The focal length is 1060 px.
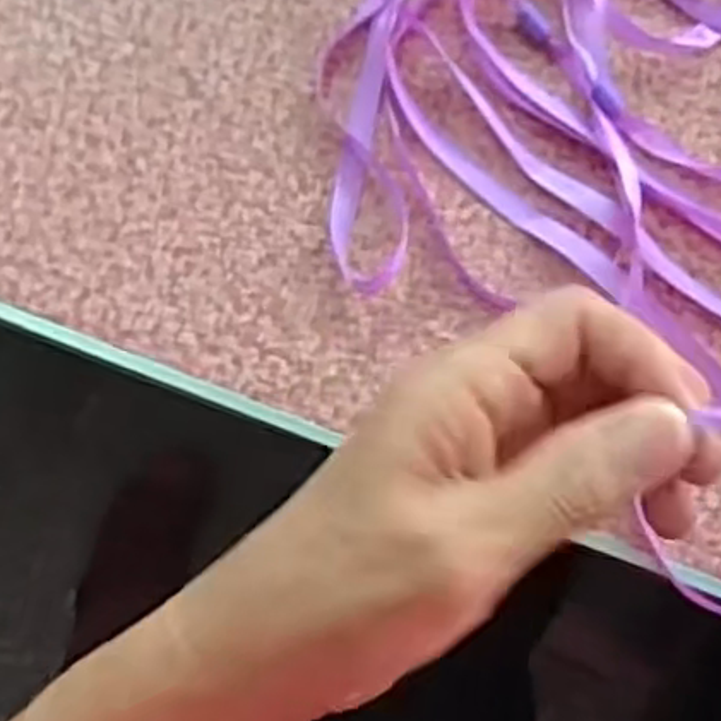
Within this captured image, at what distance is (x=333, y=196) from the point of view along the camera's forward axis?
15.44 inches

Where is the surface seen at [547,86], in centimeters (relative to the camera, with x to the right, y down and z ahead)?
(7.2, -10.6, 39.9)

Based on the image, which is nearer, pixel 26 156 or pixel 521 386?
pixel 521 386

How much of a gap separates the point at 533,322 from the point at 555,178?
0.438ft

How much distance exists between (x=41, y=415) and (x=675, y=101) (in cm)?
96.6

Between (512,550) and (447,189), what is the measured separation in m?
0.18

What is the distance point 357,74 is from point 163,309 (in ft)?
0.38

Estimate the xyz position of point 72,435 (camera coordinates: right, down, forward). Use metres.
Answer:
(-0.286, 0.072, 1.095)

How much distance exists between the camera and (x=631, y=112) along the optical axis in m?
0.39

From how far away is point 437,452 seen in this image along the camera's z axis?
253mm

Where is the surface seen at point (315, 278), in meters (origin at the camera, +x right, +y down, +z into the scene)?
(-0.016, -0.031, 0.387)

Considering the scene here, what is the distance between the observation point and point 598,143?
0.39 metres

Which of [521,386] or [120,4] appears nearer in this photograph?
[521,386]

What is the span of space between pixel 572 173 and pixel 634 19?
70 millimetres

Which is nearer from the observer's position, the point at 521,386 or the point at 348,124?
the point at 521,386

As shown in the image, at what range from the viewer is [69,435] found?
1097 mm

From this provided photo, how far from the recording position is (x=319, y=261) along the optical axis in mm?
388

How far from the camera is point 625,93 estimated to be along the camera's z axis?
0.40 meters

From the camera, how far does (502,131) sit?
1.276 feet

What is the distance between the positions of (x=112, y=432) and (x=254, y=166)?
734 mm

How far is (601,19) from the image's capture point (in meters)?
0.40
